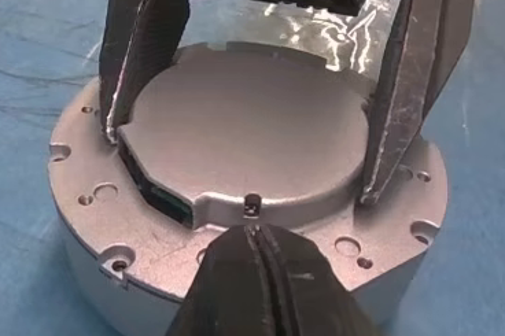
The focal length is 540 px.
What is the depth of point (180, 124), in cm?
12.5
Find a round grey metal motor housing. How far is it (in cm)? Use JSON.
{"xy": [246, 132], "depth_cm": 12.2}
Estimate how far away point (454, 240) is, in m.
0.160
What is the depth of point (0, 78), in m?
0.211
